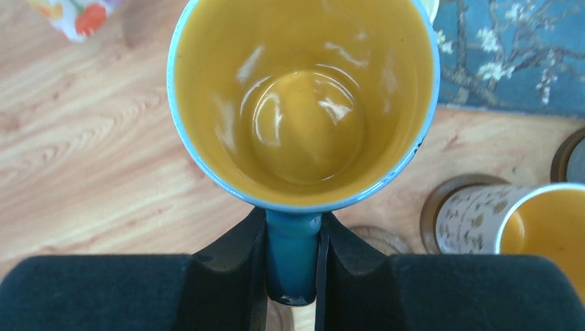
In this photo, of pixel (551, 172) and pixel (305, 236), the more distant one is pixel (551, 172).
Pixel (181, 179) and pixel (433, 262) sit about 0.345 m from each other.
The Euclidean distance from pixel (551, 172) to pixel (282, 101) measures 0.310 m.
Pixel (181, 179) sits 0.344 m from the camera.
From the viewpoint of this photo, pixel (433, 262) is 0.034 m away.
